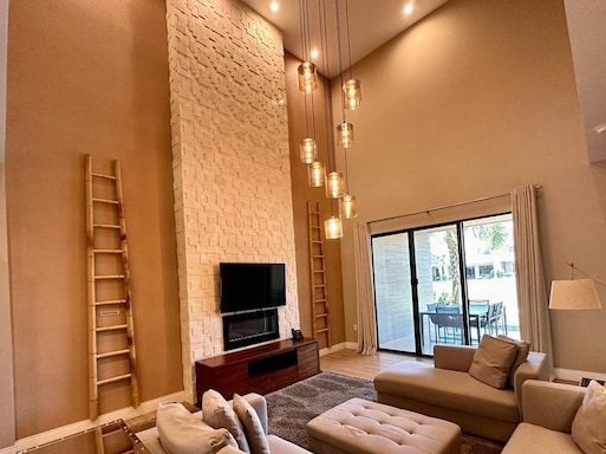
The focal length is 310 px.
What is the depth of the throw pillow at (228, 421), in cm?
154.4
